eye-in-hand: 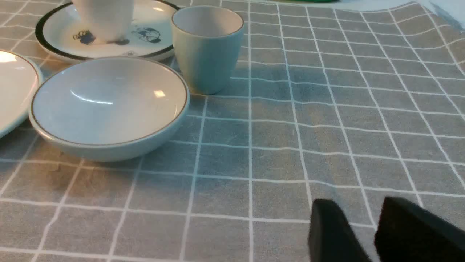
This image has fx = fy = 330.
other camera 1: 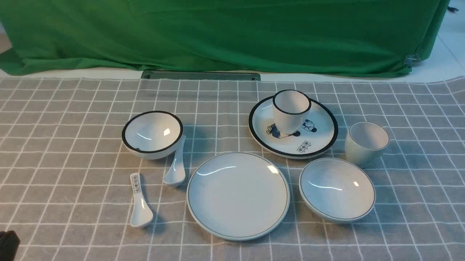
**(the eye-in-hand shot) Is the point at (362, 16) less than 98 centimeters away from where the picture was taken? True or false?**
true

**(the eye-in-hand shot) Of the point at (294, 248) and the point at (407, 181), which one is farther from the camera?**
the point at (407, 181)

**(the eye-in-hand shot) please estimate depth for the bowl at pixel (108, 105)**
32.8 centimeters

